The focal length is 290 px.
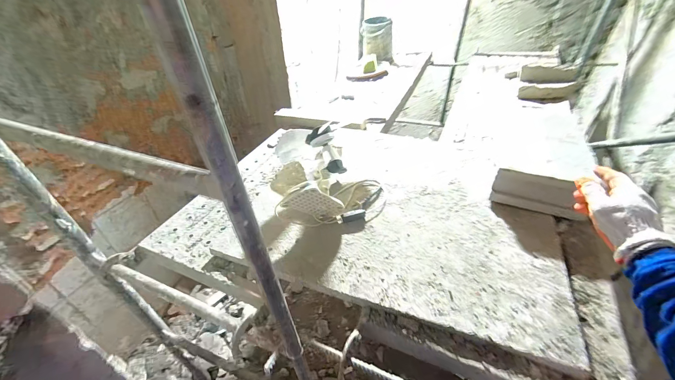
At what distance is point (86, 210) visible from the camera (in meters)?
1.034

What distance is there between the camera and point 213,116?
0.226 meters

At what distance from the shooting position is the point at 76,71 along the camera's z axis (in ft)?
3.072

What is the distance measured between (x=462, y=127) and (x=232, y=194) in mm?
1050

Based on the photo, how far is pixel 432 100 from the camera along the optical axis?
7.422ft

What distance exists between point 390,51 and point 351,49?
299mm

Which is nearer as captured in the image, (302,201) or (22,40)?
(302,201)

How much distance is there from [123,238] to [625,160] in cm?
216.5

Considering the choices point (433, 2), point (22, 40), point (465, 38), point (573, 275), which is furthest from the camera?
point (465, 38)

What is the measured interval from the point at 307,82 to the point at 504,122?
1033 mm

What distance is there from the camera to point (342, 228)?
680mm

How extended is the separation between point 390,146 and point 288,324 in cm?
67.5

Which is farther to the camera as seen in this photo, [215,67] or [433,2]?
[433,2]

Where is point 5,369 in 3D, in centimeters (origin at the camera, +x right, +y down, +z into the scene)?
(-25.1, 13.5, 21.7)

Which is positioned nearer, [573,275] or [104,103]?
[573,275]

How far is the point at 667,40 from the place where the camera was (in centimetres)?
113.0

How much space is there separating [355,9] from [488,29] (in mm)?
914

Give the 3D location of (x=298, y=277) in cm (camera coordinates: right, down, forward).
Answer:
(-8.0, 17.9, 59.0)

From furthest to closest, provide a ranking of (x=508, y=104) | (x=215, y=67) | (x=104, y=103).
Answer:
(x=215, y=67) > (x=508, y=104) > (x=104, y=103)

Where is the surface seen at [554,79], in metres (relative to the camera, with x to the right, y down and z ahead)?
(0.821, -0.416, 1.087)

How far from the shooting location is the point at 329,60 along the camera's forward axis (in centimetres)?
172.8

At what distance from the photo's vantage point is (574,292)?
1.720 feet

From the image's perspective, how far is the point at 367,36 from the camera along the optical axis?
168.2 cm
